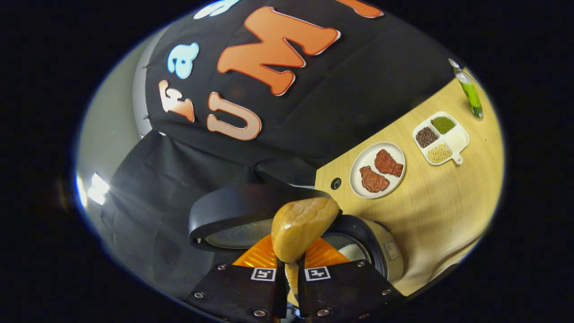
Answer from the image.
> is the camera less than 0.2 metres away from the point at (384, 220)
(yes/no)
No
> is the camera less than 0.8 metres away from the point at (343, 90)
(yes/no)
Yes
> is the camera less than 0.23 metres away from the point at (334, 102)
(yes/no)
No
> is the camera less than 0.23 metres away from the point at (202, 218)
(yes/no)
Yes
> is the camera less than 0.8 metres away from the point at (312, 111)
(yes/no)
Yes
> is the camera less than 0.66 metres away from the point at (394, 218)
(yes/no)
Yes
